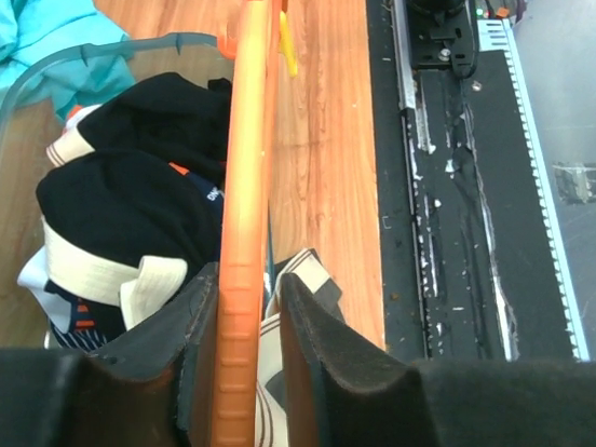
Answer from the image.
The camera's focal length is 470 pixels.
how much farther is the point at (544,140) compared to the point at (593,348)
Use inches. Answer in JSON.
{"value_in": 3}
Which has the lower depth value, the point at (381,202) or the point at (156,97)? Answer in JSON.
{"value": "point at (156,97)"}
Give me the depth of the point at (469,13). Use inches. Answer in JSON.
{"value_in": 22}
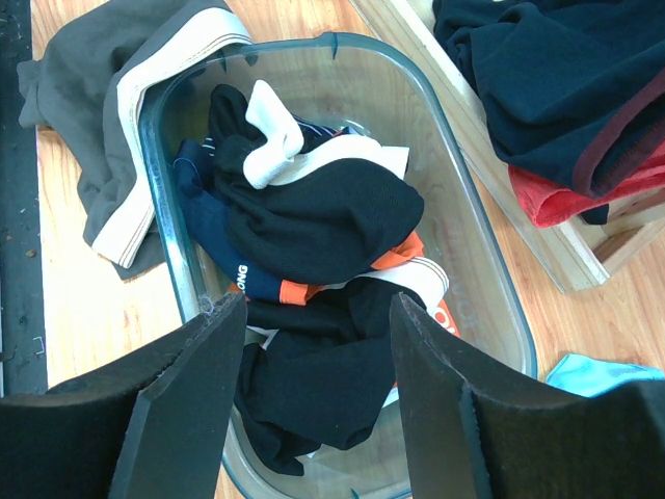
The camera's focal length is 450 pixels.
how much farther is the point at (428,183) compared to the point at (269,230)
Use inches. Answer in JSON.
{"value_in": 4}
Which has the lower depth value, the point at (565,368) or the point at (153,367)? Answer in JSON.
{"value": "point at (153,367)"}
Give me the depth of the point at (74,467). Use inches. Answer in JSON.
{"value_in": 2}
